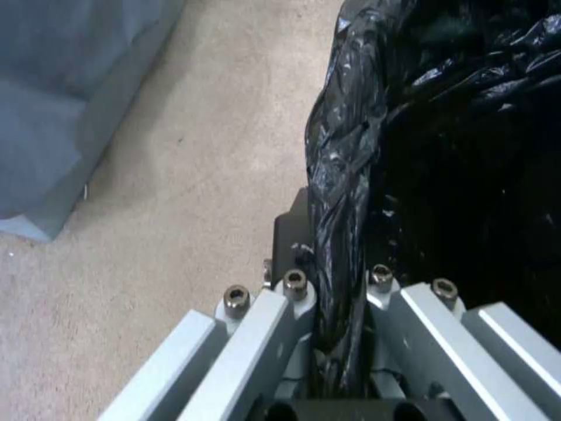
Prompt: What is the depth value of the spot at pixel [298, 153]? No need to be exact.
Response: The spot at pixel [298, 153] sits about 53 centimetres away.

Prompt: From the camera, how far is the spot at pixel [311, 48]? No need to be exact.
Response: The camera is 65 centimetres from the spot at pixel [311, 48].

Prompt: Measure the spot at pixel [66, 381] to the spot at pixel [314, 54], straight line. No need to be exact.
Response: About 62 centimetres.

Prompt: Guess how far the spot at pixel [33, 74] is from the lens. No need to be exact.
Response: It's 32 centimetres away.

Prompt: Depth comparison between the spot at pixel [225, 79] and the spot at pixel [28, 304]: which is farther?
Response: The spot at pixel [225, 79] is more distant.

